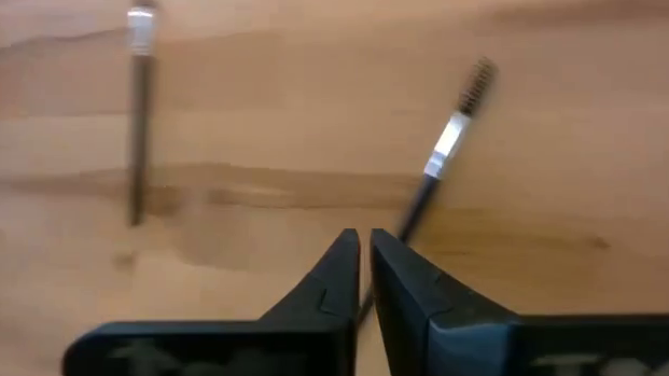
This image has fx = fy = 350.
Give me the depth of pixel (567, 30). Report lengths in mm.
Approximately 141mm.
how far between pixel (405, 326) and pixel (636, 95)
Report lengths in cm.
Straight line: 13.4cm.
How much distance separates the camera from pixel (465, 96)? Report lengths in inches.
6.1in, roughly.
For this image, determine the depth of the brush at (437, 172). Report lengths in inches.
It's 6.2in away.
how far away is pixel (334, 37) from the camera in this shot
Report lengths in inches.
The camera is 6.9in from pixel (334, 37).
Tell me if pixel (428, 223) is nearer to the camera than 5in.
no
